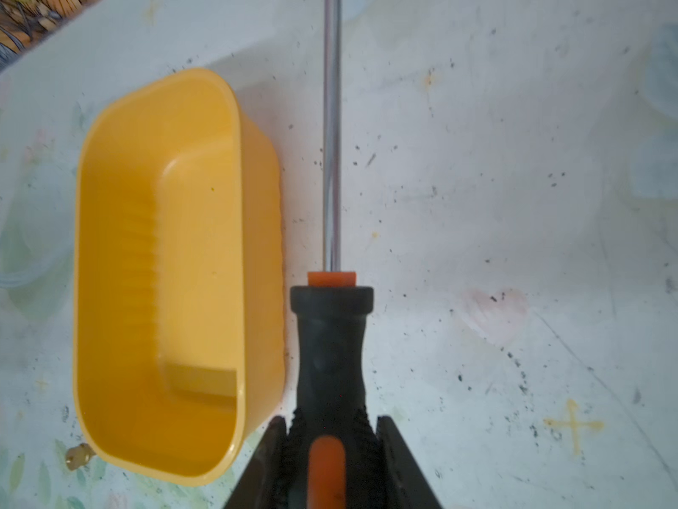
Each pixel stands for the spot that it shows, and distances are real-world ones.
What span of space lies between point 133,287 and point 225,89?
181mm

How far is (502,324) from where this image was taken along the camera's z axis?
0.551ft

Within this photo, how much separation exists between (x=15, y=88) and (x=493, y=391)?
67.5cm

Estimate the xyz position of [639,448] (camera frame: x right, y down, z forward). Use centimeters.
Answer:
(15.1, 9.1, 14.2)

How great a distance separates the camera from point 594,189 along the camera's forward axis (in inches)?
6.22

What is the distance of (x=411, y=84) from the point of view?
199 millimetres

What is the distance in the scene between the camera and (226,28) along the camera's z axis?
26.6 cm

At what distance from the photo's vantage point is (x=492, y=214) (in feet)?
0.573

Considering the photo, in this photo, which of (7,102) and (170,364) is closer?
(170,364)

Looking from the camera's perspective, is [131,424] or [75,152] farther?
[75,152]

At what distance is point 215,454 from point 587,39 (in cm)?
31.5

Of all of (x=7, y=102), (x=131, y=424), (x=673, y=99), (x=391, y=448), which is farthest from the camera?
(x=7, y=102)

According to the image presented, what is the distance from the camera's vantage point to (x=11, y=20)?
408 mm

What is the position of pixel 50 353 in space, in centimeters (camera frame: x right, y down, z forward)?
(-35.4, 11.4, 33.7)

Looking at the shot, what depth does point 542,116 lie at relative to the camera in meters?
0.170

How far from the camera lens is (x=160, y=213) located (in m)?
0.268

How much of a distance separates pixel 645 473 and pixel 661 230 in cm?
11.4
